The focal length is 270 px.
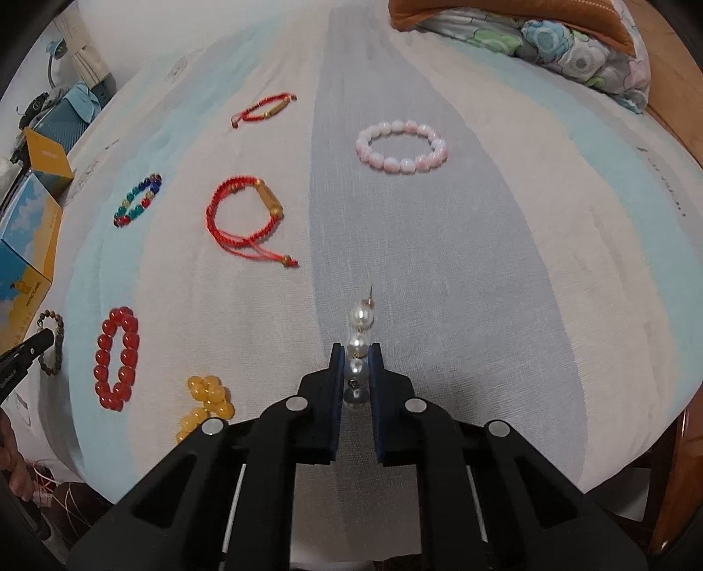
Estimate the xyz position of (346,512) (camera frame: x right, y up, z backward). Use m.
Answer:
(-0.007, -0.113, -0.100)

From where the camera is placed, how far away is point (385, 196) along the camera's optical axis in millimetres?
178

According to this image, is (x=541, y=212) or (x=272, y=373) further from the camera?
(x=541, y=212)

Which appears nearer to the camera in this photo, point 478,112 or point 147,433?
point 147,433

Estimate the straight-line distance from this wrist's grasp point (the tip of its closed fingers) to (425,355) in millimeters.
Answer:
33

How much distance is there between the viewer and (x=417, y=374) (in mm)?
129

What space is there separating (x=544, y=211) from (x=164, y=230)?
1.013 feet

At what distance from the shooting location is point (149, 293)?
0.159 metres

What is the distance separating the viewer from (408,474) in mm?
108

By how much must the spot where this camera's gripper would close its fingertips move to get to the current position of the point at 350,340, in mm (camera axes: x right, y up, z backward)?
(-5, 9, -5)

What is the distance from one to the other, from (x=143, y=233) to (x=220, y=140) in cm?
12.9

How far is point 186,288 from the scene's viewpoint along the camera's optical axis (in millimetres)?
157

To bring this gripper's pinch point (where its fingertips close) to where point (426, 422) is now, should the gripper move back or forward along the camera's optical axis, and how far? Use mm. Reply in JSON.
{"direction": "back", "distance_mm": 65}

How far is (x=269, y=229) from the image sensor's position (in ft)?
0.545

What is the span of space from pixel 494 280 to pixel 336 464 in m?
0.134

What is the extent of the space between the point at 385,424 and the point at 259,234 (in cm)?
14.0

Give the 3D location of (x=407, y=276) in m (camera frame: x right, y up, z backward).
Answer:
(0.027, 0.006, -0.152)

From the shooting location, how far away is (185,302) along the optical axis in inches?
6.02

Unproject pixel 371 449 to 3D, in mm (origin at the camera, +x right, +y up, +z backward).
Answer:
(6, -80, -115)

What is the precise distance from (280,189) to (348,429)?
0.545ft

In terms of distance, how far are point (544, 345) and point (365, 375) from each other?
106mm

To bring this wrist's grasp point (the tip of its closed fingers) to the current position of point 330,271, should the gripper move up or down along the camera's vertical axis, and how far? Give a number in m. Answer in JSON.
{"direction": "up", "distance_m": 0.045}

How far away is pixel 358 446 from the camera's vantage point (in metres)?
0.116

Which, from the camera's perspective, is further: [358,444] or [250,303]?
[250,303]

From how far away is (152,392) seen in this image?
0.421 feet

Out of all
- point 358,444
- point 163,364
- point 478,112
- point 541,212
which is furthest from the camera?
point 478,112

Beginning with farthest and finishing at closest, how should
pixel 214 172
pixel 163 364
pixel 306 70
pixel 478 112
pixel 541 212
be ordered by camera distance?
pixel 306 70 > pixel 478 112 > pixel 214 172 > pixel 541 212 > pixel 163 364
